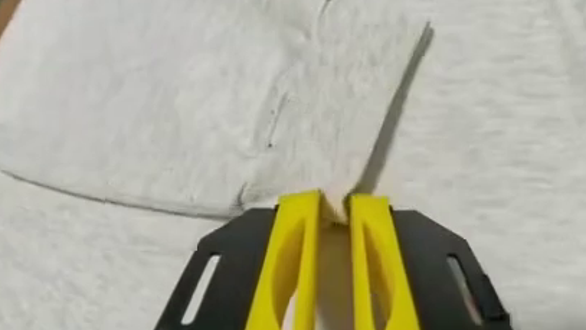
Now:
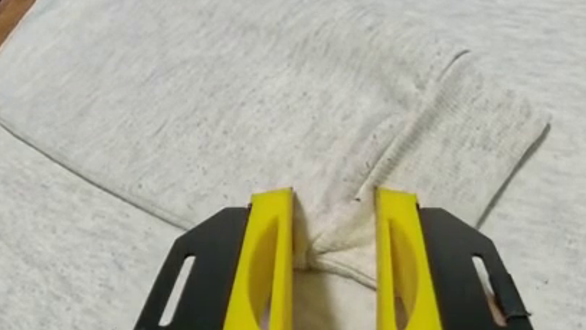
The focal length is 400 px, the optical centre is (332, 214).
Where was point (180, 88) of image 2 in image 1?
[129, 98]
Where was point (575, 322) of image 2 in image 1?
[480, 214]
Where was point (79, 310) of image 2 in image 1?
[86, 304]
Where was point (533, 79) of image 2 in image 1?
[420, 6]
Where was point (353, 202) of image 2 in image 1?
[268, 150]
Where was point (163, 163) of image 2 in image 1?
[126, 164]
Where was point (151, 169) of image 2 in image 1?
[118, 172]
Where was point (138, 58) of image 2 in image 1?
[93, 82]
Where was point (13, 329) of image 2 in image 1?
out of view
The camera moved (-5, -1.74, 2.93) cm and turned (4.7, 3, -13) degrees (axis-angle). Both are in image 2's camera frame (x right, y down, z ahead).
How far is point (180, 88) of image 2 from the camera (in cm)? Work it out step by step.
Match in image 1: (129, 98)
Lens distortion: too large to triangulate
Depth by eye ≈ 26.3 cm
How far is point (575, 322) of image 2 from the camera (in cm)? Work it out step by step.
Match in image 1: (480, 214)
Lens distortion: too large to triangulate
Depth by eye ≈ 15.3 cm
